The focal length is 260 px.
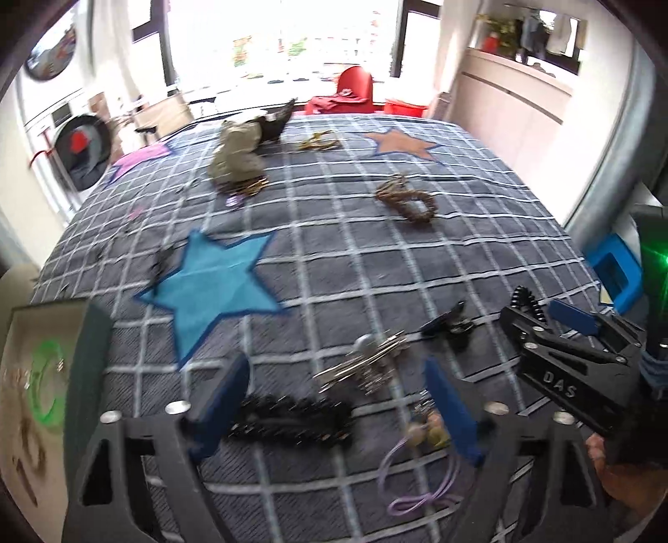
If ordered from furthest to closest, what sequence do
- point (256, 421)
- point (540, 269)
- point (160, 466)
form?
point (540, 269)
point (256, 421)
point (160, 466)

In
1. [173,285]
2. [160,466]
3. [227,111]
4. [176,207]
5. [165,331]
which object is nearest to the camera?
[160,466]

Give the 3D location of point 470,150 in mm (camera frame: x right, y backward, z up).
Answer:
(242, -374, 244)

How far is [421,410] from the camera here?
0.438ft

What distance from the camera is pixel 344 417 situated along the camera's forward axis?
0.128 m

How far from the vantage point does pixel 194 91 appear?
1.356 metres

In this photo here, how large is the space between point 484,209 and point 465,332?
7.26 inches

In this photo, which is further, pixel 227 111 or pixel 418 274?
pixel 227 111

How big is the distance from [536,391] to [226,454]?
0.214m

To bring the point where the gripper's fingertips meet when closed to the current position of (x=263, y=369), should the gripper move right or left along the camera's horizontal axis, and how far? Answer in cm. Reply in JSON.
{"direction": "left", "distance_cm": 4.4}

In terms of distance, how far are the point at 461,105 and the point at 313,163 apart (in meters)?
2.006

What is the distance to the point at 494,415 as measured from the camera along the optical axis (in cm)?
6.4

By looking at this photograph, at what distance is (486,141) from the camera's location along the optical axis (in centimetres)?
138.0

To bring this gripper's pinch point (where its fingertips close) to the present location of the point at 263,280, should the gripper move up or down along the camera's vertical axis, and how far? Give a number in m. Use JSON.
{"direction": "up", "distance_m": 0.039}

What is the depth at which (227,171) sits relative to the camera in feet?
0.828

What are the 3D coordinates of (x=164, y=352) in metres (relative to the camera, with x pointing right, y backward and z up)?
(-0.121, -0.147, -0.046)

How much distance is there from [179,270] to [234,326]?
0.080 metres

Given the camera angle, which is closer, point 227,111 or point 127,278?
point 127,278

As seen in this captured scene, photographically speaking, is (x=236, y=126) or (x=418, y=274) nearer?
(x=418, y=274)

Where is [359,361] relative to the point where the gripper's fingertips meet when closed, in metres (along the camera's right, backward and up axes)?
(0.014, -0.020, -0.011)

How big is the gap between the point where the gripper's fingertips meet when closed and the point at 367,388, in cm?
3.4

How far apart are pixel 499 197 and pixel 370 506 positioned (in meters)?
0.358

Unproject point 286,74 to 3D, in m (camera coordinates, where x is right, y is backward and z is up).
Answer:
(-0.394, -1.495, 1.666)

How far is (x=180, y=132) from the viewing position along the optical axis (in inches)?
46.55

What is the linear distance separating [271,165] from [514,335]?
1.033 ft

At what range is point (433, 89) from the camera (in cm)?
143.1

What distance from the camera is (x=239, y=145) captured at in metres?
0.246
